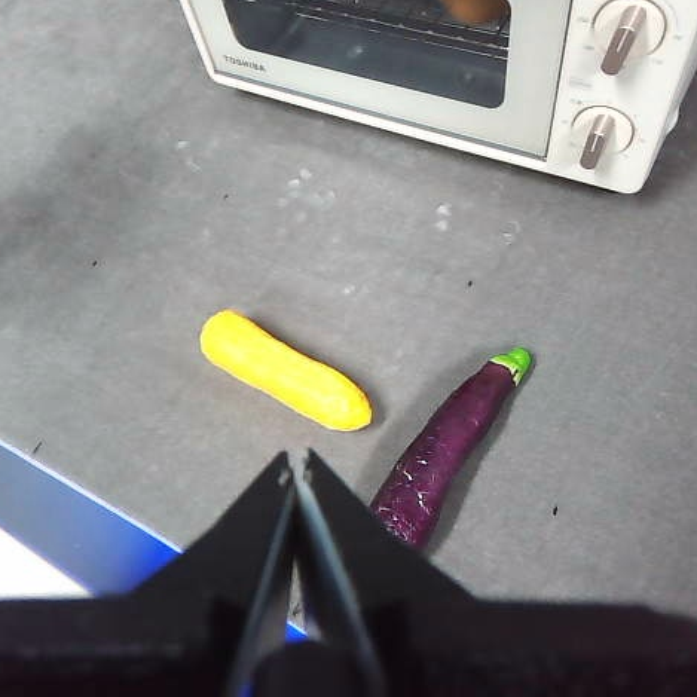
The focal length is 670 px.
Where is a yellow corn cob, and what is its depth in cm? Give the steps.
Pixel: (283, 370)
Edge pixels: (202, 325), (369, 423)
Span in pixels = sqrt((369 - 202)^2 + (423 - 325)^2) = 194 px
Actual span: about 13.0 cm
Distance = focal length * actual span / span in pixels = 670 * 13.0 / 194 = 44.9 cm
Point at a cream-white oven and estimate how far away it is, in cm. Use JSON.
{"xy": [464, 66], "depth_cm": 43.5}
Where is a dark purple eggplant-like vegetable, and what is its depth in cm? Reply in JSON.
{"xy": [452, 449], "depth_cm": 38.7}
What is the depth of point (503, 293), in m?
0.46
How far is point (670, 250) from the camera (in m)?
0.46
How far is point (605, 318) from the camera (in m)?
0.44
